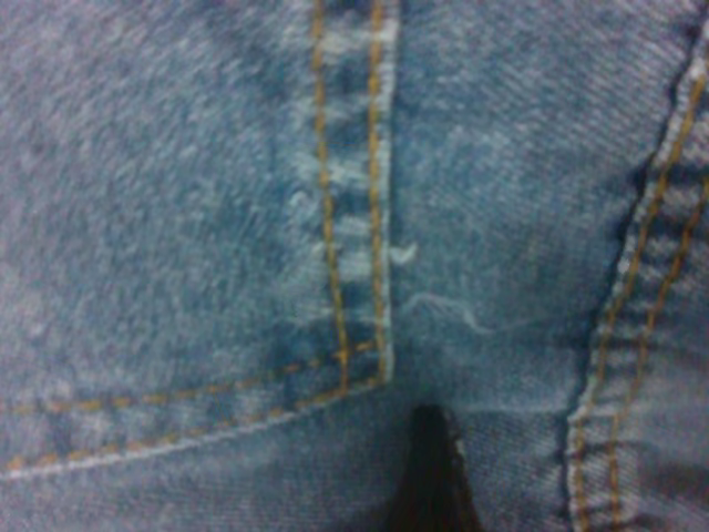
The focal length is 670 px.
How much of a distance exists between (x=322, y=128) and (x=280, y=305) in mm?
26

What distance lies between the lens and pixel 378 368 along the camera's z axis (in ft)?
0.340

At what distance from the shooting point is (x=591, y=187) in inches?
3.83

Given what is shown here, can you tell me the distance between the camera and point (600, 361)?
0.347 feet

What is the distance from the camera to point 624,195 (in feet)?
0.324

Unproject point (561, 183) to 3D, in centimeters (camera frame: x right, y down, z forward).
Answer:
(3.0, -1.3, 9.6)

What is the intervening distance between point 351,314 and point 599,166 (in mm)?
42

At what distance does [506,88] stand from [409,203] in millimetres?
21

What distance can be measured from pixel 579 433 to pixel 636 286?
25mm

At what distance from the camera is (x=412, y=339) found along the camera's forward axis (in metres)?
0.103

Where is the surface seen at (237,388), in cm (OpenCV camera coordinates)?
(-1.6, 1.7, 10.0)

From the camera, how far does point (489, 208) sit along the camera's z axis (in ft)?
0.314

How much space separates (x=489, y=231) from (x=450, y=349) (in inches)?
0.78

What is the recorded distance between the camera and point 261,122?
0.092 meters

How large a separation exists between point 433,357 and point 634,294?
3.2cm

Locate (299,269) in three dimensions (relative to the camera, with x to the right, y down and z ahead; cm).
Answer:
(-0.7, 0.0, 9.8)

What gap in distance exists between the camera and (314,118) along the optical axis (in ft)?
0.306

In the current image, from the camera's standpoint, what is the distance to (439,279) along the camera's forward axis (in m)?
0.099
